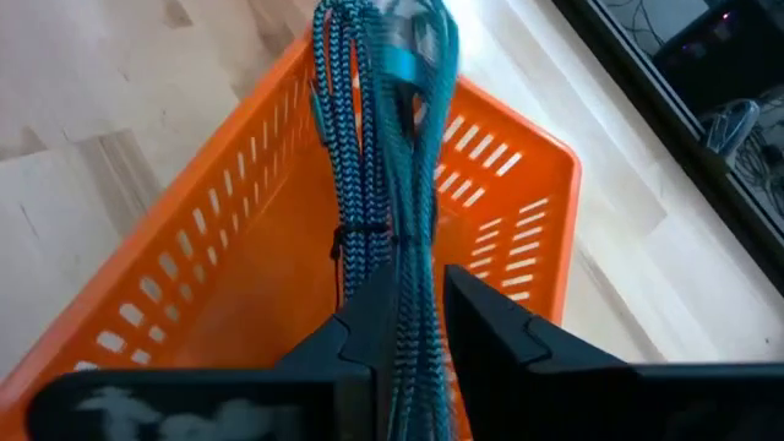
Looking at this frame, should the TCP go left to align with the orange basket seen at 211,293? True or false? True
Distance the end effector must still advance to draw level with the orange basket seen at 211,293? 2.1cm
